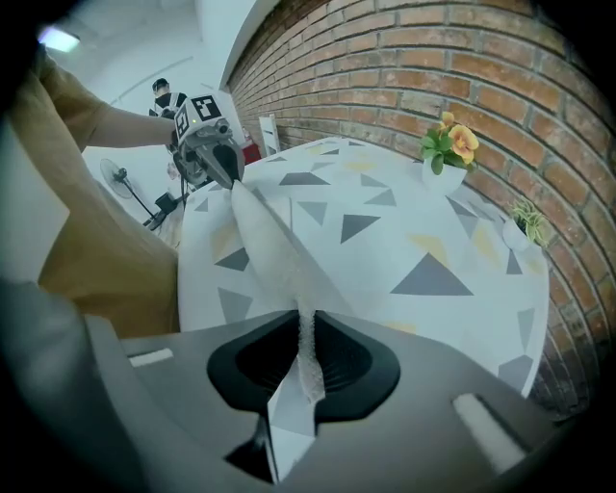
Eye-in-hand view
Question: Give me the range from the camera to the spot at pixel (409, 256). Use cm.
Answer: The spot at pixel (409, 256) lies at roughly 16.2 cm from the camera.

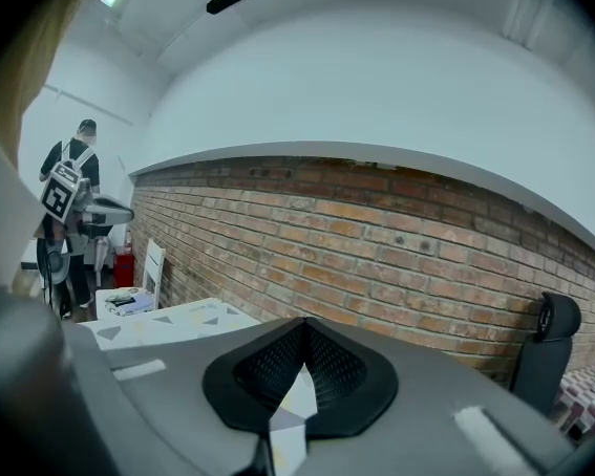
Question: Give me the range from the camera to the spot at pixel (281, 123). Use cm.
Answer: The spot at pixel (281, 123) lies at roughly 47.9 cm from the camera.

